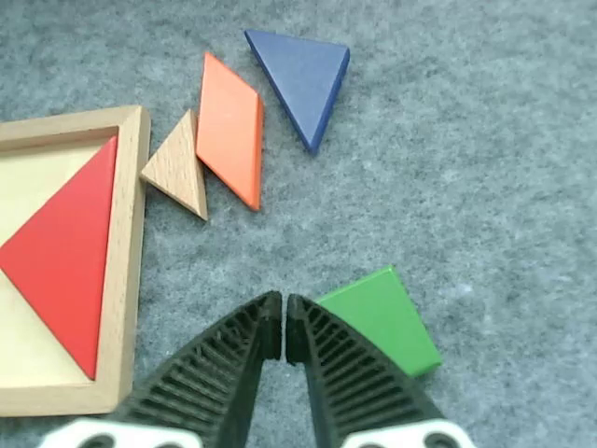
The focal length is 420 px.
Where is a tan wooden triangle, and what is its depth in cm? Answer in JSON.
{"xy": [177, 168], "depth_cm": 16.5}
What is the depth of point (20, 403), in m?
0.146
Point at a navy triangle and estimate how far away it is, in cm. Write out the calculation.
Position in the image: (303, 75)
Edges: (277, 94), (349, 54)
Apparent size = sqrt((349 - 277)^2 + (94 - 54)^2) = 82 px
True size ≈ 3.3 cm
Distance = focal length * true size / apparent size = 420 * 3.3 / 82 = 16.9 cm
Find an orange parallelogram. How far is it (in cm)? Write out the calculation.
Position in the image: (229, 126)
Edges: (198, 130), (262, 132)
Apparent size = sqrt((262 - 198)^2 + (132 - 130)^2) = 64 px
True size ≈ 2.6 cm
Distance = focal length * true size / apparent size = 420 * 2.6 / 64 = 17.1 cm
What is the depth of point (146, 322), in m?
0.158
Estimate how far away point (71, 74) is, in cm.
20.1
